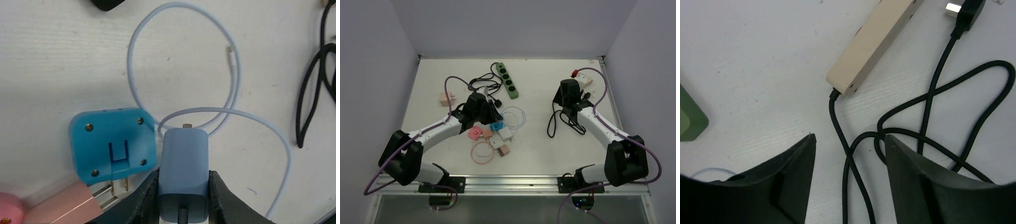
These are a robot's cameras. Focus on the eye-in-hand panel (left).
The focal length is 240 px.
Teleop here, how wide is the teal adapter at pixel [113, 147] so I can set the jaws? I need it in centimetres. Number only.
Answer: 6.4
What distance separates the teal adapter at pixel [113, 147] from the camera? I need it in centimetres. Number only.
Answer: 18.5
What depth would a depth sensor at the camera report for the pink adapter at pixel [61, 209]? I need it in centimetres. Number only.
Answer: 16.4
